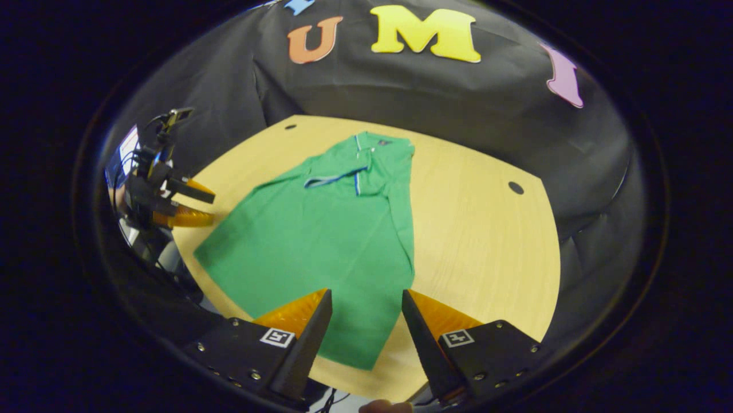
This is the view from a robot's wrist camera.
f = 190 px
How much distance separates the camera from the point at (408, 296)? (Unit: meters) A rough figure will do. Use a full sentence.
Relative to the camera, the point at (408, 296) sits at a depth of 0.13 m.
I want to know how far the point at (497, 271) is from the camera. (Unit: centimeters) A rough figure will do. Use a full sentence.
Relative to the camera, the point at (497, 271) sits at a depth of 24 cm.
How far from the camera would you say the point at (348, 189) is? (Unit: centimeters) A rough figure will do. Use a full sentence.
The z-distance from the camera to the point at (348, 189) is 38 cm.
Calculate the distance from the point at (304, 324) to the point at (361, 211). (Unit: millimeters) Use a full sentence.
The segment joining the point at (304, 324) and the point at (361, 211) has a length of 269 mm.
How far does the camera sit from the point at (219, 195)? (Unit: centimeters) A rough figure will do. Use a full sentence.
The distance between the lens and the point at (219, 195) is 39 cm.
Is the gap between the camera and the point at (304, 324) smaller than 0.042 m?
No.
